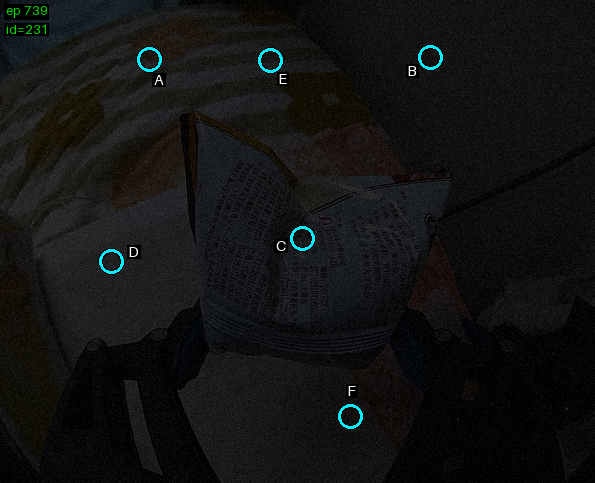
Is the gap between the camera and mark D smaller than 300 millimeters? Yes
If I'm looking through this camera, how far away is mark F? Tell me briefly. Seen from the camera, mark F lies at a depth of 203 millimeters.
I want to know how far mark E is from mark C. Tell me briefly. Mark E and mark C are 685 millimeters apart.
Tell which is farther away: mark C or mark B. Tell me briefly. Of the two, mark C and mark B, the farther is mark B.
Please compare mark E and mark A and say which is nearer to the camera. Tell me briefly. Of mark E and mark A, the lower depth value goes to mark A.
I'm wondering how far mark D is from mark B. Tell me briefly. Mark D lies at a distance from mark B of about 831 millimeters.
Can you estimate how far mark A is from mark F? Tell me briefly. The distance from mark F to mark A is 819 millimeters.
